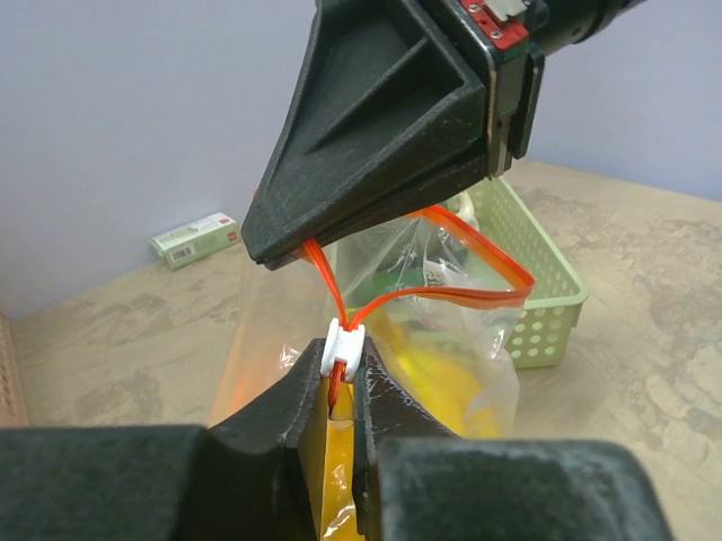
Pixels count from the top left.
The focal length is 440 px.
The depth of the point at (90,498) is 31 millimetres.
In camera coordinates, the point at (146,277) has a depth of 602 millimetres.
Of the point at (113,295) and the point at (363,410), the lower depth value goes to the point at (363,410).
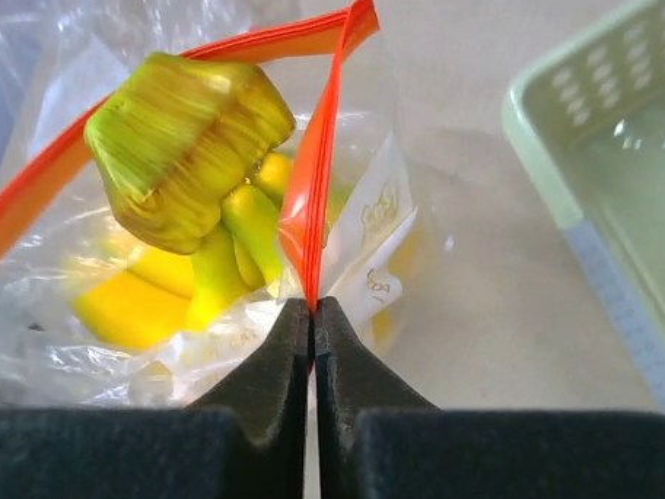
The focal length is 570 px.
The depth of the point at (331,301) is 139 millimetres.
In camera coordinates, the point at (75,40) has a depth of 443 millimetres.
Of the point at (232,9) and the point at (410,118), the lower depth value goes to the point at (410,118).
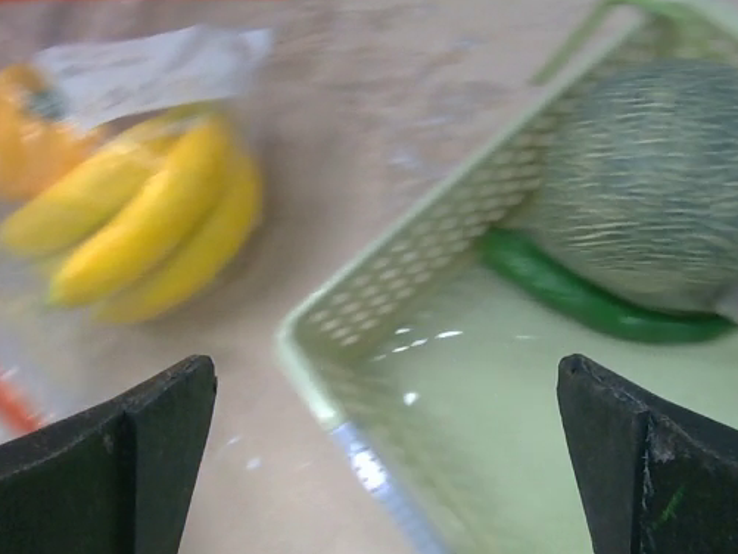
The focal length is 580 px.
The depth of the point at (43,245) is 368 millimetres.
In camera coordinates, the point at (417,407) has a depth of 355 millimetres.
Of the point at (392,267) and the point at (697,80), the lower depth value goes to the point at (697,80).
